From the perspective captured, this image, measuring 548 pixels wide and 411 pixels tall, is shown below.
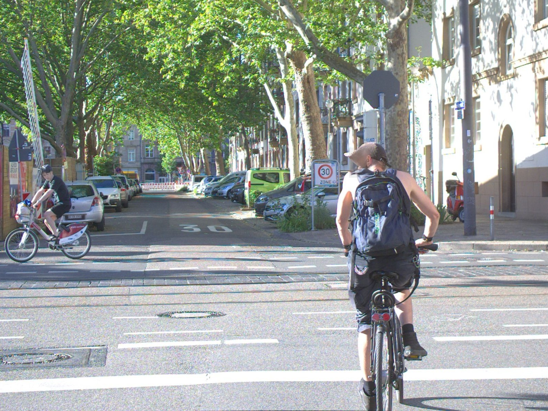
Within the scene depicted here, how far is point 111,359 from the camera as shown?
1038cm

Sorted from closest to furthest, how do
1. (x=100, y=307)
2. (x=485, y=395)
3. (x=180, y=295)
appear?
(x=485, y=395) → (x=100, y=307) → (x=180, y=295)

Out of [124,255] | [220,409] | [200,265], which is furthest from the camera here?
[124,255]

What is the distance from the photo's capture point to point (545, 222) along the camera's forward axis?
31.8m

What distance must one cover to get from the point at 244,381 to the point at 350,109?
54906 millimetres

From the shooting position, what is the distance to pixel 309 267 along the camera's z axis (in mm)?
21161

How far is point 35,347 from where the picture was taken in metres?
11.3

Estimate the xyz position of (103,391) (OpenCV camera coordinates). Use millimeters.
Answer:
(-1266, 1378, 8762)

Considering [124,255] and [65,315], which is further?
[124,255]

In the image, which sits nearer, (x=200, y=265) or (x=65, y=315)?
(x=65, y=315)

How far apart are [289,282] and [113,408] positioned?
1044 cm

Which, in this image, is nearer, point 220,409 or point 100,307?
point 220,409

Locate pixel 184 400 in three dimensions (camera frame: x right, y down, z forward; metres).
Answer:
(-0.64, 1.38, 8.38)

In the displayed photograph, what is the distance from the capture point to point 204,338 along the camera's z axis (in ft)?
37.7

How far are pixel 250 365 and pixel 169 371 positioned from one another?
27.1 inches

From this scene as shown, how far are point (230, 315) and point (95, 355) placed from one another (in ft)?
10.4

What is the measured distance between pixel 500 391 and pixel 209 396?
7.07ft

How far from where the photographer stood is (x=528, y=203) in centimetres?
3467

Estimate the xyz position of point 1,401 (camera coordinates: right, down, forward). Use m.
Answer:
(-1.95, 1.40, 8.45)

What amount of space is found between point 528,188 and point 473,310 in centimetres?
2169

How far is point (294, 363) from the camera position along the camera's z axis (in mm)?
9948

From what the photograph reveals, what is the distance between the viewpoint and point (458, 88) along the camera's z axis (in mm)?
42716

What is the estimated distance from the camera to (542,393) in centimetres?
866
